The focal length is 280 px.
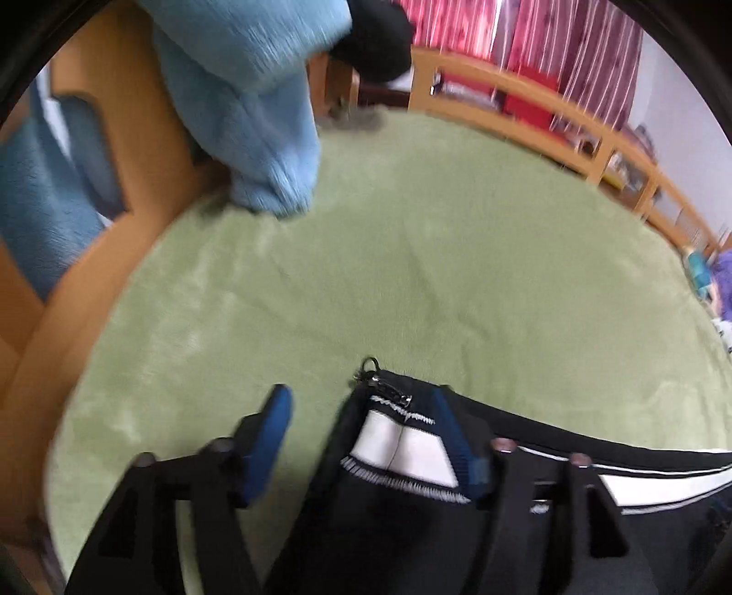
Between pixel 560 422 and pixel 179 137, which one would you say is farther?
pixel 179 137

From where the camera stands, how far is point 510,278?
293 mm

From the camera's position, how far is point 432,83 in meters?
0.617

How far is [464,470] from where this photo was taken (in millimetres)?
73

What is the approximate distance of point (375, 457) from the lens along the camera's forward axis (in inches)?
5.58

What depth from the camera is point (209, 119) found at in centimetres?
22.6

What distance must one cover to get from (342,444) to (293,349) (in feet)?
0.287

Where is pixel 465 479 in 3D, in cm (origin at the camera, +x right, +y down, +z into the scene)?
(3.2, 5.0, 7.1)

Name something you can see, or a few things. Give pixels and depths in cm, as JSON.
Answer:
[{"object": "black pants", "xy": [394, 504], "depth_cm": 13.4}]

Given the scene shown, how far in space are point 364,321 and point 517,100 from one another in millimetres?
2082

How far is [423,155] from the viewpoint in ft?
1.666

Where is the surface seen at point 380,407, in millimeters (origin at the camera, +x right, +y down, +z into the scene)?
(11, 50, 150)

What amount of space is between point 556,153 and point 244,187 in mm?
951

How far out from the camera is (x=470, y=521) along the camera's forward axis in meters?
0.131

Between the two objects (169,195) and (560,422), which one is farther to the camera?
(169,195)

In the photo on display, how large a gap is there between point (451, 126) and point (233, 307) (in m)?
0.805

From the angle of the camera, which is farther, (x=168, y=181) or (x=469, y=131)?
(x=469, y=131)

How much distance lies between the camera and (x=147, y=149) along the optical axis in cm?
20.3
